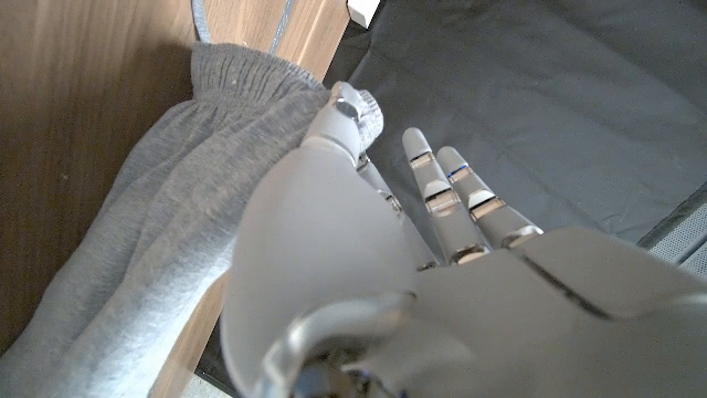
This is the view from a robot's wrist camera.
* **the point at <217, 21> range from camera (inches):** 9.6
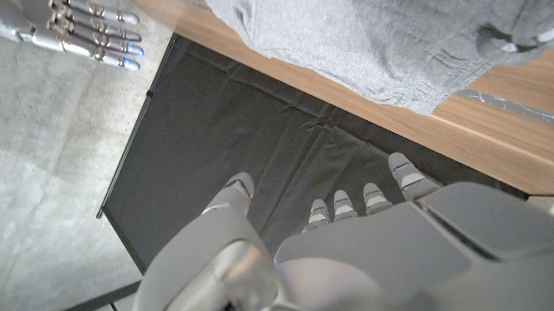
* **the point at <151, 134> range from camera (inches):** 35.3
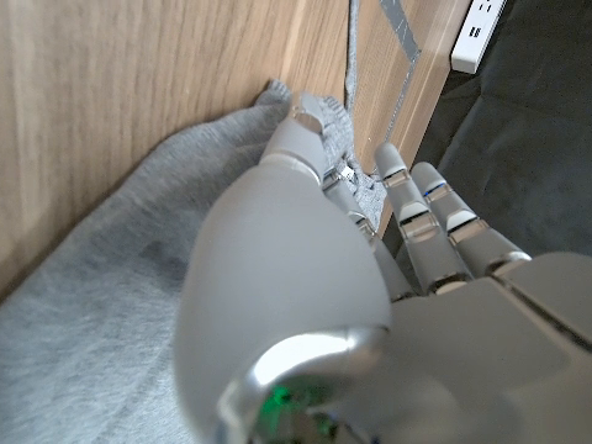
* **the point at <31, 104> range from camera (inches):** 3.3
